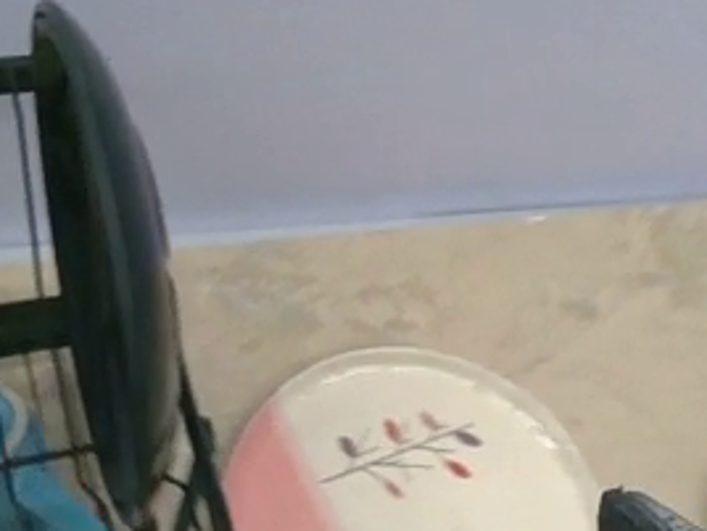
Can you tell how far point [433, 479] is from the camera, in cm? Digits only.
60.6
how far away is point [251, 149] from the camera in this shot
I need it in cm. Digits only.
62.5
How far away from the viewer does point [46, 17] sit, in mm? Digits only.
299
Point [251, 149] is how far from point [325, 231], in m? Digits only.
0.085
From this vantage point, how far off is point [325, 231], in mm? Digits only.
688
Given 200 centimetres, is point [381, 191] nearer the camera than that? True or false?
True.
